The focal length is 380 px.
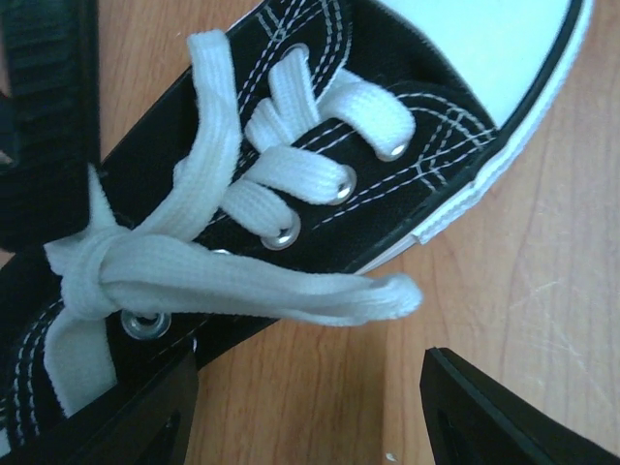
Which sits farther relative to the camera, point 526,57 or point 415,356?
point 415,356

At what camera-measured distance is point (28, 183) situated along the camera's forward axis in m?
0.063

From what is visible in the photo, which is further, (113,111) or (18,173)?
(113,111)

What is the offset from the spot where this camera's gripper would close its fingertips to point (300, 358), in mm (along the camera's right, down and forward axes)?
(-3, 7, 30)

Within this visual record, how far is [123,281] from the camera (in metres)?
0.074

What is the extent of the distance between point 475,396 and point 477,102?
0.204 ft

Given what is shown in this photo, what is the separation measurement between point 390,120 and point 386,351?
0.245 ft

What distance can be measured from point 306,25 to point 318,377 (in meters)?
0.103

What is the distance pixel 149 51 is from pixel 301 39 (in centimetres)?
9.0

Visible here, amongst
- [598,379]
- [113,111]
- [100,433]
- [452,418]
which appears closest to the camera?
[100,433]

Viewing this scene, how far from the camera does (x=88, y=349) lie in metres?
0.081

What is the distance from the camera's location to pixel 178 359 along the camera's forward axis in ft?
0.279

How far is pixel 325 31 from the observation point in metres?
0.089

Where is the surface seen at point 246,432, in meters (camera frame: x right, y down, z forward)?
(-0.020, 0.066, 0.125)

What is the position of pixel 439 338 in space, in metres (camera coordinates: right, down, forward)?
(0.042, 0.033, 0.120)

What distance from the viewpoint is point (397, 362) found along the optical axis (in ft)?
0.398

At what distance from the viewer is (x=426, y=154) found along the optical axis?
85mm

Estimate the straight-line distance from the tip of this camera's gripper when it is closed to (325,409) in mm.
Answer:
36

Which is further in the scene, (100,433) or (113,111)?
(113,111)

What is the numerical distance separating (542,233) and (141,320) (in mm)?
120

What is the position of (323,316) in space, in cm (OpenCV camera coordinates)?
(0.4, 1.7, 7.9)

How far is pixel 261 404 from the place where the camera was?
0.412ft

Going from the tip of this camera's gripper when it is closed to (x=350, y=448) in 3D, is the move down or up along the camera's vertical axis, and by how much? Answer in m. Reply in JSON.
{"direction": "down", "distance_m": 0.034}

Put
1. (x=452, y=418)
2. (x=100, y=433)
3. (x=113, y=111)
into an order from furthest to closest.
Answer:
(x=113, y=111) → (x=452, y=418) → (x=100, y=433)

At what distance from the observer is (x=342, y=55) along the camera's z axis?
87mm

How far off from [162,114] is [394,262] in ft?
0.271

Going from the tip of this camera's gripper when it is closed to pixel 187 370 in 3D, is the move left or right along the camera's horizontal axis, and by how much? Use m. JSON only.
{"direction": "left", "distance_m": 0.029}
